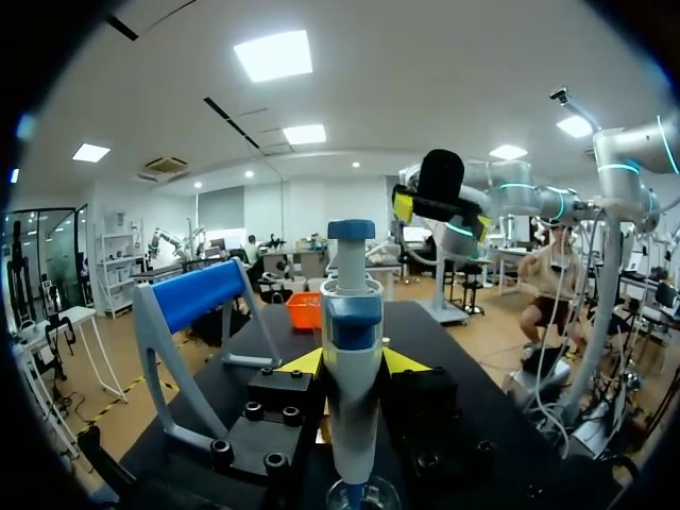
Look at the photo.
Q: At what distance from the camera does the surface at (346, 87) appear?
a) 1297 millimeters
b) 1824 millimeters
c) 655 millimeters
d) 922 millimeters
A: b
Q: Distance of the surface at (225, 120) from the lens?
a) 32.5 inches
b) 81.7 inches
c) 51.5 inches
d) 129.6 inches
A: b
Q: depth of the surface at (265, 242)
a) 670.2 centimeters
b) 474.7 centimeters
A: b
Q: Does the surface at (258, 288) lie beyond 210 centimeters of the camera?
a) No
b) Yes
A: b
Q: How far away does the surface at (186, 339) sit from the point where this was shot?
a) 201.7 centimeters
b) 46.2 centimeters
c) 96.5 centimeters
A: a
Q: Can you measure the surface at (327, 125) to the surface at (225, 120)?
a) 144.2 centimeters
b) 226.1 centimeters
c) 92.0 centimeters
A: a
